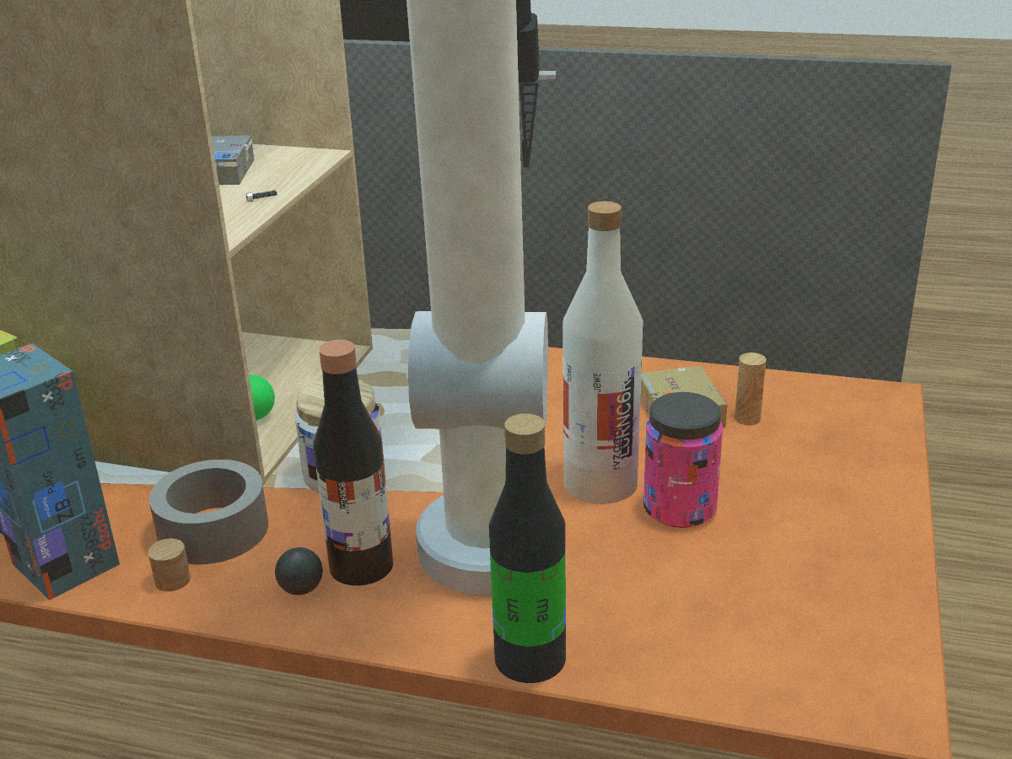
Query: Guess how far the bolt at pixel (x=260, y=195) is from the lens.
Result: 1207 mm
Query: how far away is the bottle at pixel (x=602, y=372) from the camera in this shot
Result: 1098 mm
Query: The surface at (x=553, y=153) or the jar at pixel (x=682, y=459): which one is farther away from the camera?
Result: the surface at (x=553, y=153)
